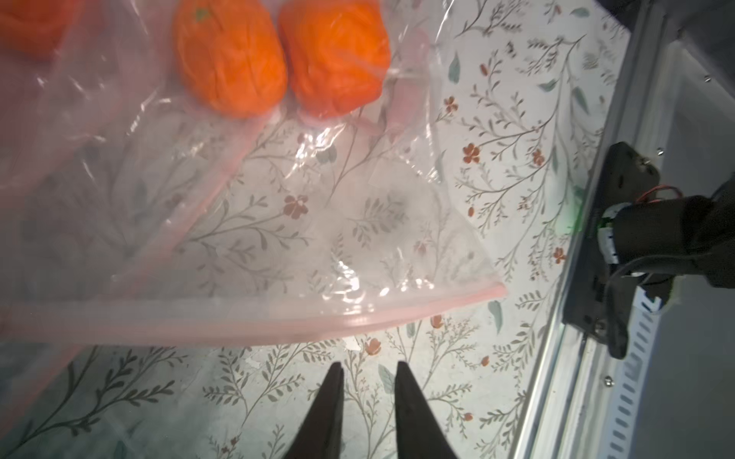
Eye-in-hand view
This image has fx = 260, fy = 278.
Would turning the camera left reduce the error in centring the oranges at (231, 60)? yes
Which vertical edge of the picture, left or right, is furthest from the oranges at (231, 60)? right
